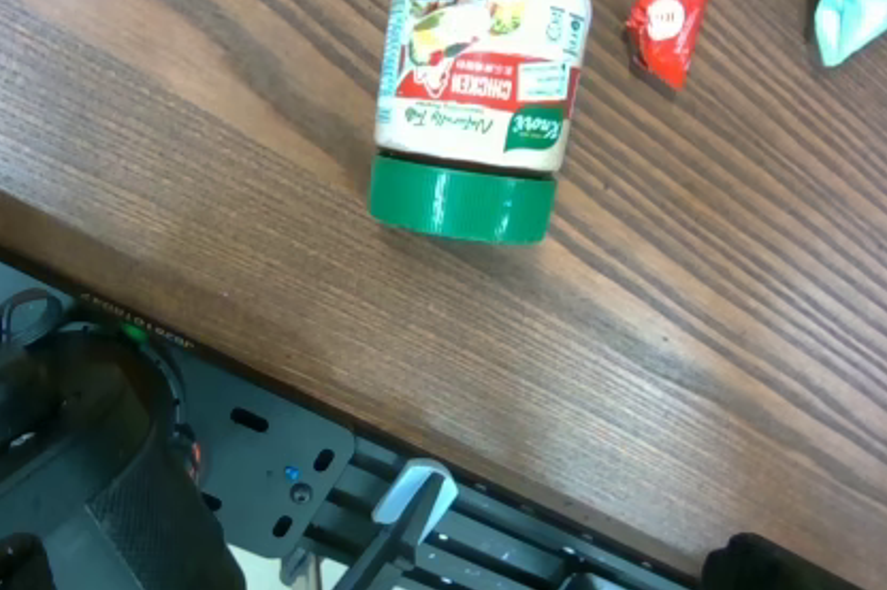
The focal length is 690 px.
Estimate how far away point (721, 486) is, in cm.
35.7
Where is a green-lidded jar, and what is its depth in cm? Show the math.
Position in the image: (489, 20)
Opposite edges: (382, 83), (571, 115)
Apparent size = sqrt((571 - 382)^2 + (115 - 83)^2) = 192 px
Physical size: about 6.3 cm
Distance from the camera = focal length * physical size / apparent size = 690 * 6.3 / 192 = 22.6 cm
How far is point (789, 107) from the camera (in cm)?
29.9
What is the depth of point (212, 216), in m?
0.275
